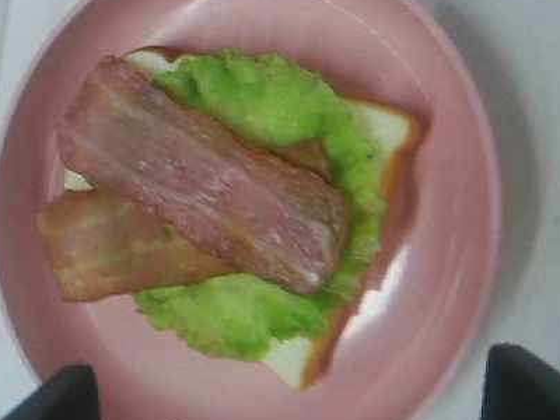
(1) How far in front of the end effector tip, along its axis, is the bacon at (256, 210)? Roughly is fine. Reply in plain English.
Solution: About 13 cm along the axis.
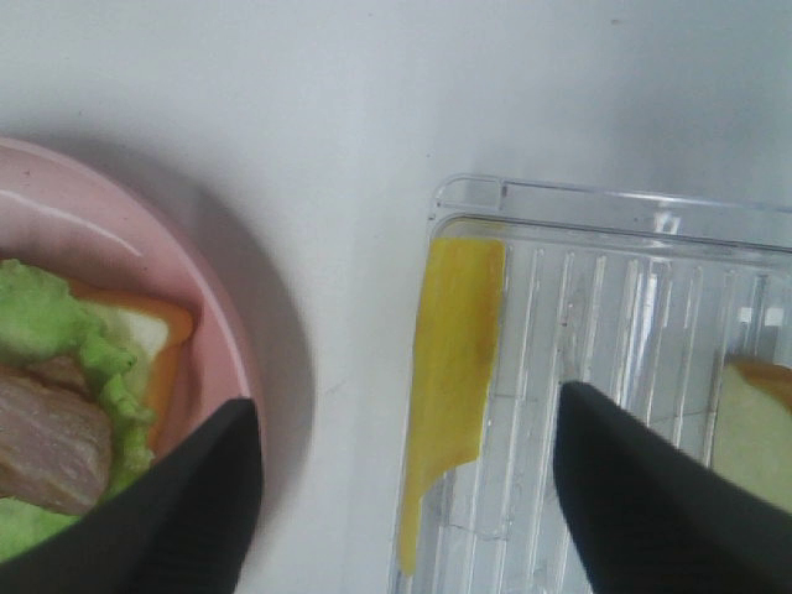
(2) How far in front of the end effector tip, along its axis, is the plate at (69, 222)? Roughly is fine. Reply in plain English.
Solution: About 12 cm along the axis.
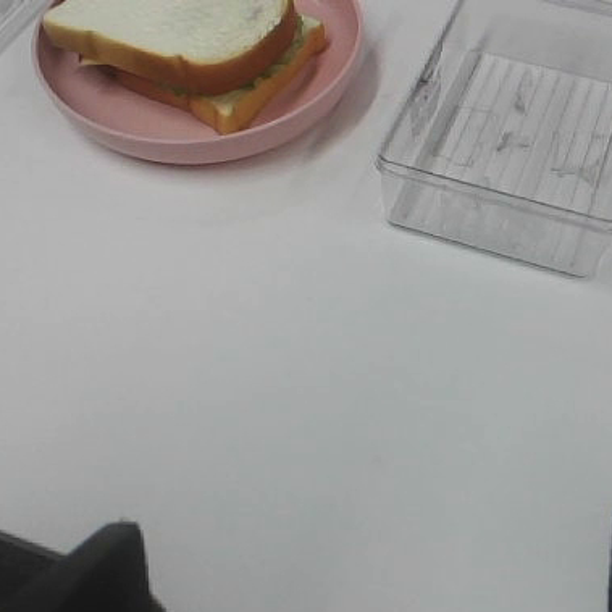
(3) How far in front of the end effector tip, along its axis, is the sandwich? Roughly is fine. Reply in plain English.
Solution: About 39 cm along the axis.
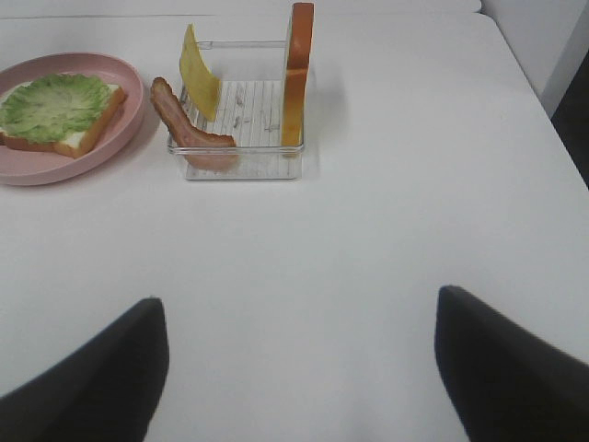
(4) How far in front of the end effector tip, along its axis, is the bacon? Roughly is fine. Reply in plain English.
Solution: About 35 cm along the axis.
